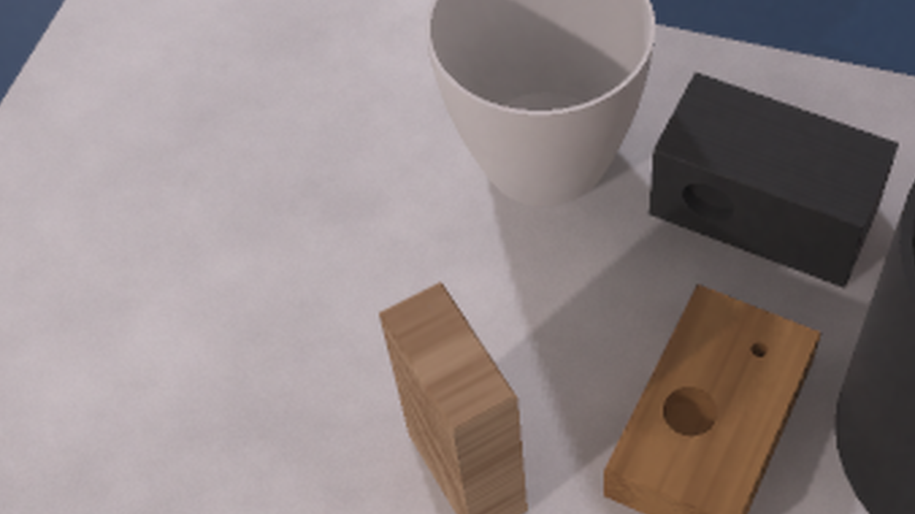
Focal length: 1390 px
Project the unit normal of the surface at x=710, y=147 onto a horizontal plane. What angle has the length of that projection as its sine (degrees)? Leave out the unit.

0

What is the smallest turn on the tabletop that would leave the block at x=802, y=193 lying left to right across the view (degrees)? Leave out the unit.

27

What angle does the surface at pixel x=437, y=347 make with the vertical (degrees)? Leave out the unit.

90

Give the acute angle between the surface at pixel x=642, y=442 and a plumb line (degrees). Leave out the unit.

90

